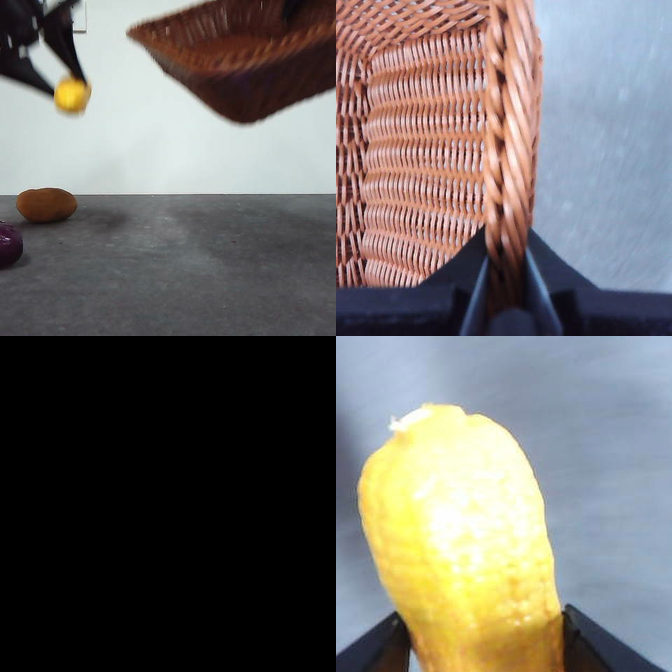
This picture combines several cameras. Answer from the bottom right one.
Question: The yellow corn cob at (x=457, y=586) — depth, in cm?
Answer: 14.8 cm

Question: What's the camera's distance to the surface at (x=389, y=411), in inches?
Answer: 13.8 in

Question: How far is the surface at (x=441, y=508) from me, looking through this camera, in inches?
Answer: 5.7 in

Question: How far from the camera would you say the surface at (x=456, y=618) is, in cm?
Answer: 15.2 cm

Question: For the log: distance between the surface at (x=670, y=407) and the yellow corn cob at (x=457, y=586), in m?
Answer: 0.403 m

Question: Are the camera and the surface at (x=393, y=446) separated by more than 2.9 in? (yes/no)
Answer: Yes

